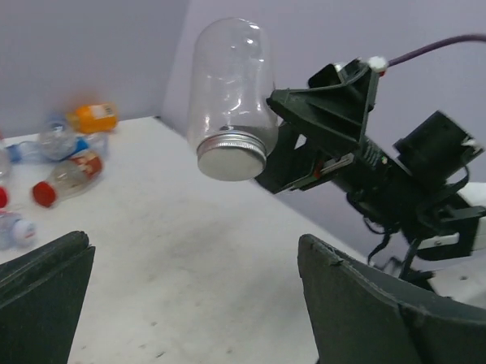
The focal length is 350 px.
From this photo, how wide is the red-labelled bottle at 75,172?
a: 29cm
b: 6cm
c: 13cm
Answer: b
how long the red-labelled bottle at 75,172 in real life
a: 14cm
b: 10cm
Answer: a
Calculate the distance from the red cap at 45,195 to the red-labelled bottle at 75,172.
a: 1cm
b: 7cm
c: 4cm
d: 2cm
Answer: b
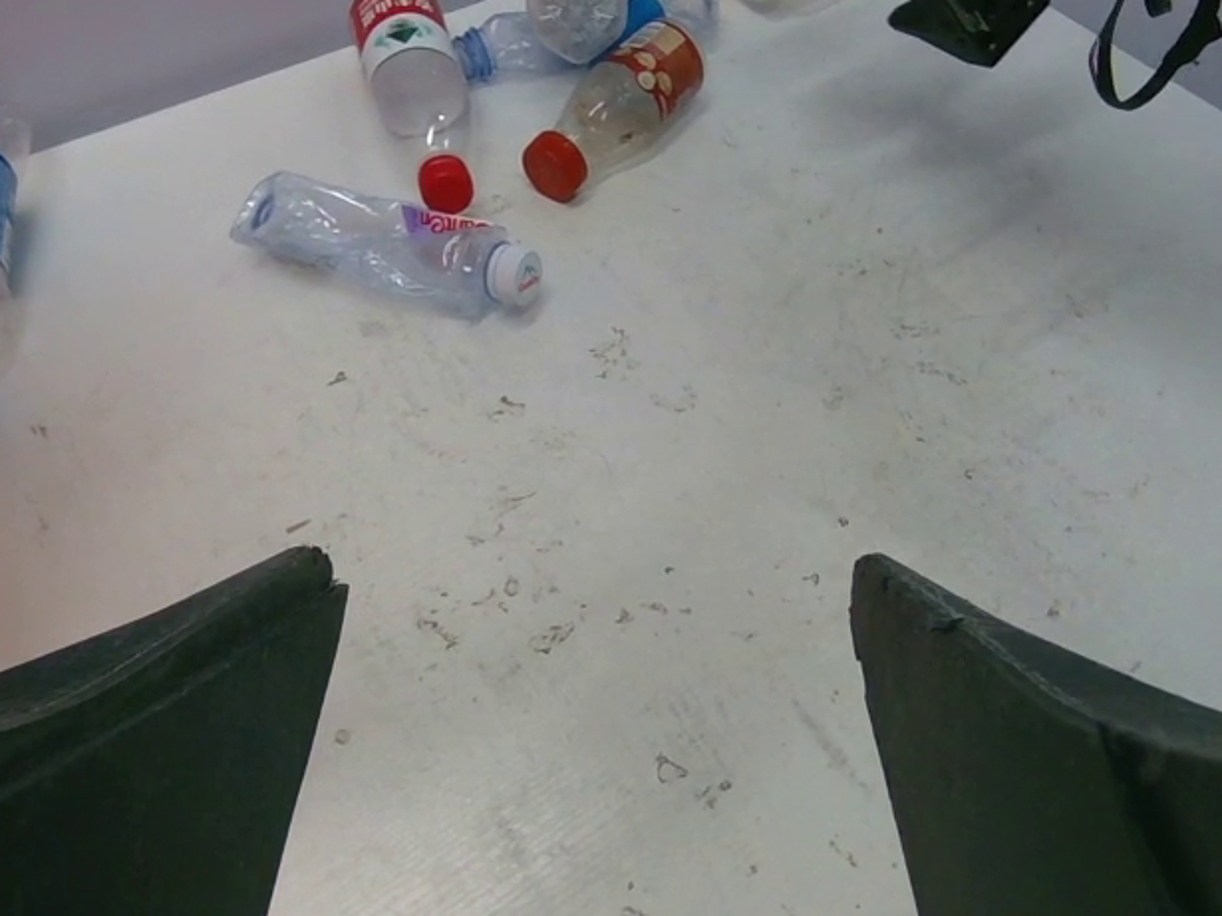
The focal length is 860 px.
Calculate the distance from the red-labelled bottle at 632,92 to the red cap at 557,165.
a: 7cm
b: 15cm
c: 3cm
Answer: a
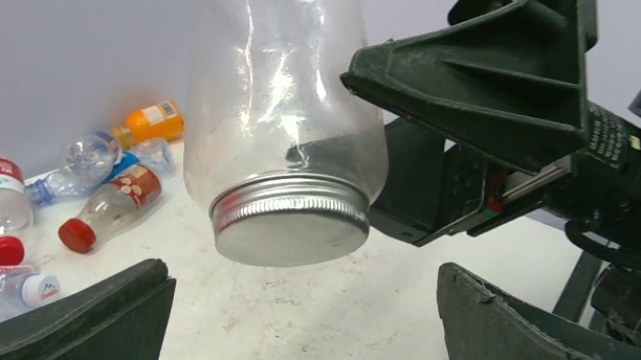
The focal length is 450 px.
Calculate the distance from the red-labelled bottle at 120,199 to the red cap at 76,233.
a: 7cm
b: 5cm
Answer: a
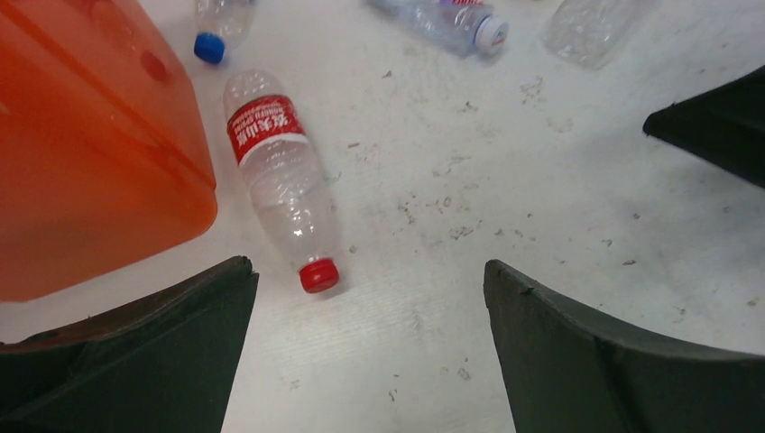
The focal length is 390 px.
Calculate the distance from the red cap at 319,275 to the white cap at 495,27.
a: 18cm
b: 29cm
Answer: b
